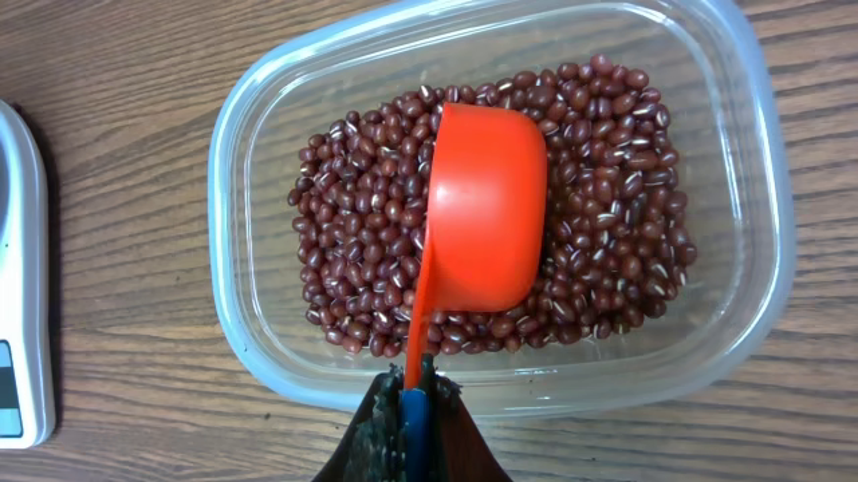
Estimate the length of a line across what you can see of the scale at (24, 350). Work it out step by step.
Actual size ≈ 18.6 cm
Edge pixels: (27, 127), (27, 446)
Apparent size = 446 − 127 = 319 px
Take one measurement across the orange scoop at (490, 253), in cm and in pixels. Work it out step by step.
Actual size ≈ 3.0 cm
Edge pixels: (424, 244), (538, 260)
Apparent size = √((538 − 424)² + (260 − 244)²) = 115 px
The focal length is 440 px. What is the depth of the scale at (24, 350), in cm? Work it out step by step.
Depth = focal length × actual size / apparent size = 440 × 18.6 / 319 = 25.7 cm
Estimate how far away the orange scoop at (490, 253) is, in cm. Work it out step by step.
Depth = focal length × actual size / apparent size = 440 × 3.0 / 115 = 11.5 cm
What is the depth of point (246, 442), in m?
0.216
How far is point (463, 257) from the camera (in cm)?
10.7
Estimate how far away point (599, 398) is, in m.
0.107
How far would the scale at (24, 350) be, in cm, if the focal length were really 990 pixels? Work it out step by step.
Depth = focal length × actual size / apparent size = 990 × 18.6 / 319 = 57.7 cm
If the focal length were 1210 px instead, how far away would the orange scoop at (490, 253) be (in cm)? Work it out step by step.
Depth = focal length × actual size / apparent size = 1210 × 3.0 / 115 = 31.6 cm
